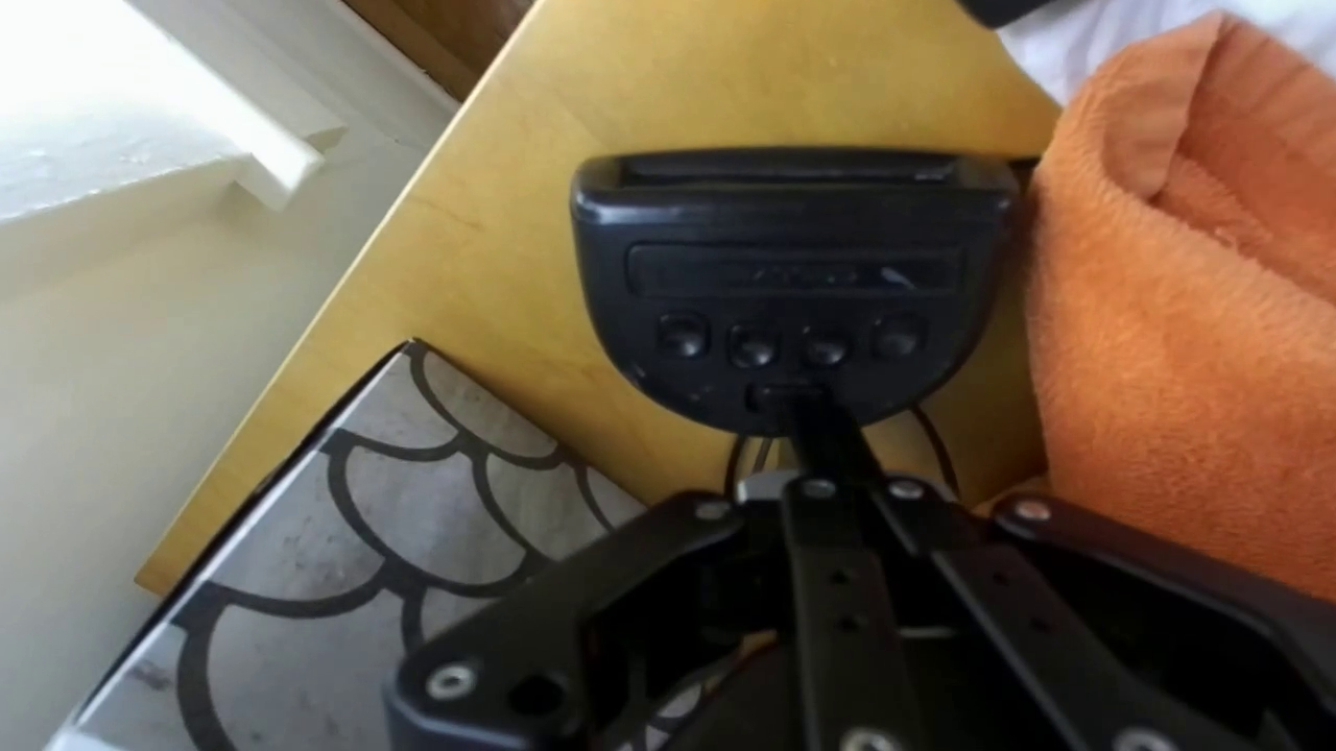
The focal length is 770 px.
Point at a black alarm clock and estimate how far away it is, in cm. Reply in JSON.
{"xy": [792, 225], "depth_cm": 15.3}
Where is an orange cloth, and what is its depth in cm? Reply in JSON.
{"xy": [1179, 343], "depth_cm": 15.3}
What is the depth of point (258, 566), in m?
0.134
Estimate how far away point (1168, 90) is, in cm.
16.2
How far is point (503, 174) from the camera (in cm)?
19.8
